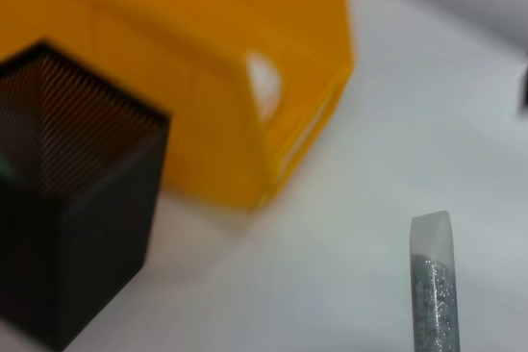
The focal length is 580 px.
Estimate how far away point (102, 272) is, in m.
0.28
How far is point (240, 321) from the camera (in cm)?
33.3
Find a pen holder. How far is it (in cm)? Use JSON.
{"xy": [67, 231], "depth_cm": 22.7}
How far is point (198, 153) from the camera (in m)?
0.35
